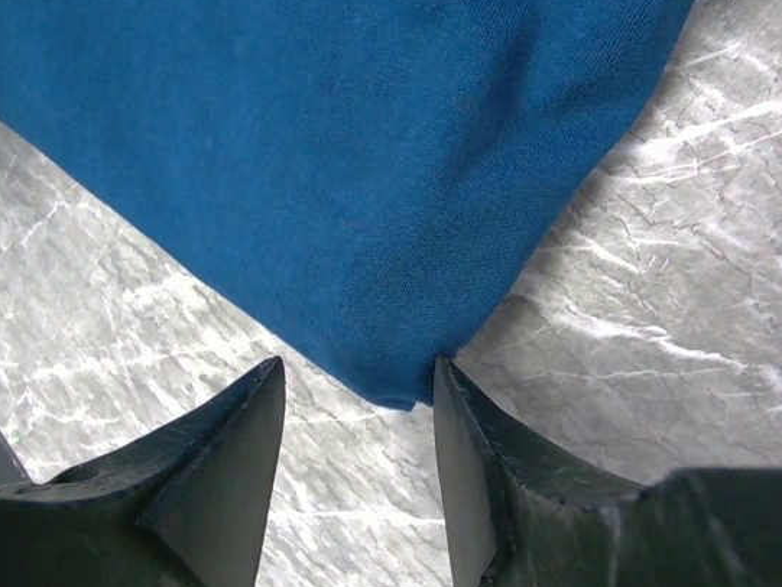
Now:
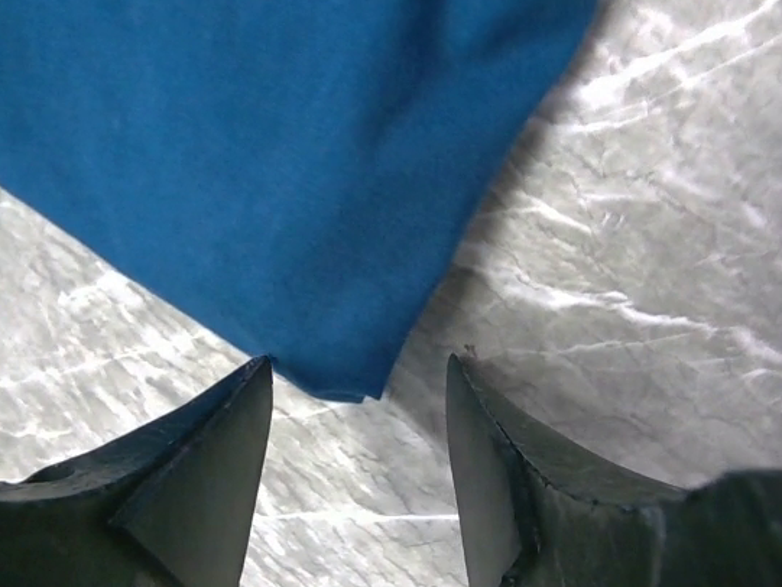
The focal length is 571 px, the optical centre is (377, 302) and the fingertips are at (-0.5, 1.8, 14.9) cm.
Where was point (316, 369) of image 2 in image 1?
[375, 377]
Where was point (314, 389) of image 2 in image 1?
[370, 395]
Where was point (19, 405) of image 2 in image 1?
[69, 392]
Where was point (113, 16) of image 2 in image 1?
[219, 50]
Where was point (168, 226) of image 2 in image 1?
[250, 238]
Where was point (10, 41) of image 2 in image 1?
[118, 64]
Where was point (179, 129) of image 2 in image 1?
[270, 154]
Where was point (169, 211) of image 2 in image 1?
[253, 225]
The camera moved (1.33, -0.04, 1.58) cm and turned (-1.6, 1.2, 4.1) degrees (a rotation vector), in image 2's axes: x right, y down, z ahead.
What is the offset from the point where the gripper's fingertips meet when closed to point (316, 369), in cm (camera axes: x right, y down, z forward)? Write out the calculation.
In image 1: (375, 377)
Lens distortion: small
Corrected for the turn = (375, 377) rotated by (1.6, -1.2, -4.1) degrees = (368, 361)
Disparity in x = 368 - 316 = 52 px
Pixels from centre = 368 - 377 = -9 px
Depth = (focal length * move right - pixels from centre * move ahead) / disparity = (571 * 1.33 - (-9) * 1.58) / 52 = (759.43 - (-14.22)) / 52 = 773.65 / 52 = 14.9 cm
Right of the camera = (x - centre x) * depth / focal length = (316 - 377) * 14.9 / 571 = -1.6 cm
Down from the camera = (y - centre y) * depth / focal length = (369 - 302) * 14.9 / 571 = 1.7 cm
From the fingertips = (right, down, depth) - fingertips = (-1.6, 1.7, 14.9) - (-0.5, 1.8, 14.9) = (-1.1, -0.1, 0.0) cm
Between the fingers? yes
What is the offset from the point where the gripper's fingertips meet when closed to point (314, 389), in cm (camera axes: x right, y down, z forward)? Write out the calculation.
In image 1: (370, 395)
Lens distortion: small
Corrected for the turn = (370, 395) rotated by (1.6, -1.2, -4.1) degrees = (364, 379)
Disparity in x = 364 - 314 = 50 px
Pixels from centre = 364 - 377 = -13 px
Depth = (focal length * move right - pixels from centre * move ahead) / disparity = (571 * 1.33 - (-13) * 1.58) / 50 = (759.43 - (-20.54)) / 50 = 779.97 / 50 = 15.6 cm
Right of the camera = (x - centre x) * depth / focal length = (314 - 377) * 15.6 / 571 = -1.7 cm
Down from the camera = (y - centre y) * depth / focal length = (389 - 302) * 15.6 / 571 = 2.4 cm
From the fingertips = (right, down, depth) - fingertips = (-1.7, 2.4, 15.6) - (-0.5, 1.8, 14.9) = (-1.2, 0.6, 0.7) cm
Between the fingers? yes
